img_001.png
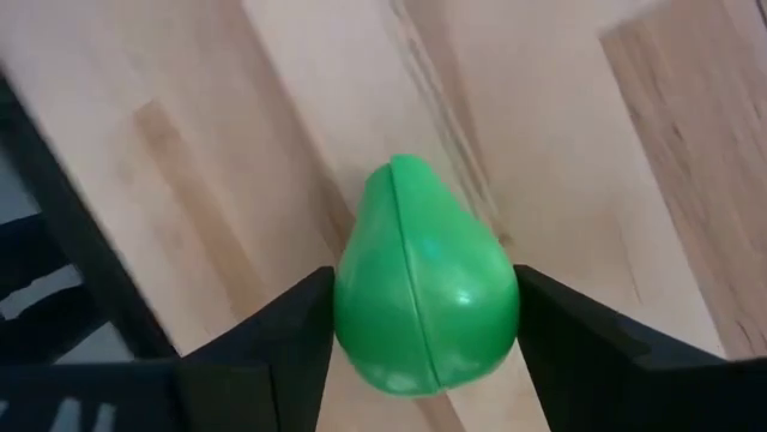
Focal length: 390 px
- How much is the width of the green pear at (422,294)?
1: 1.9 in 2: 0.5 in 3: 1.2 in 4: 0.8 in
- 1
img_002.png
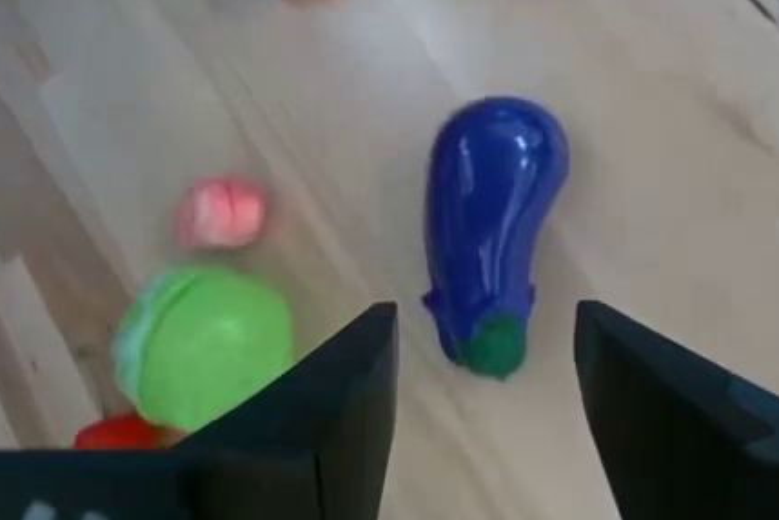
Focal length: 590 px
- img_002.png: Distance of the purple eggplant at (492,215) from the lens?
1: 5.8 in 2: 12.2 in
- 1
